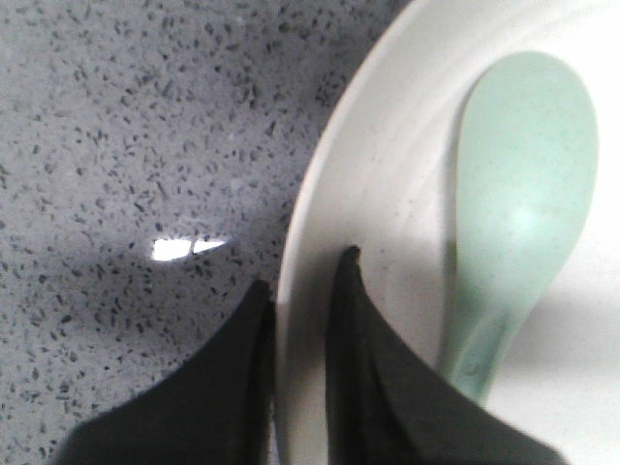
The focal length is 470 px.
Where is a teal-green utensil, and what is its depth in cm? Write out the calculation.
Pixel: (526, 162)
Endpoints: (513, 339), (535, 53)
Span in the image = sqrt((535 - 513)**2 + (339 - 53)**2) = 287 px
Real span ~ 8.2 cm
Distance from the camera = focal length * real span / span in the image = 470 * 8.2 / 287 = 13.4 cm
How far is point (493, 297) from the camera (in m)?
0.14
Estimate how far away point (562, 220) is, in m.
0.14
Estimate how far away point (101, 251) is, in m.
0.14
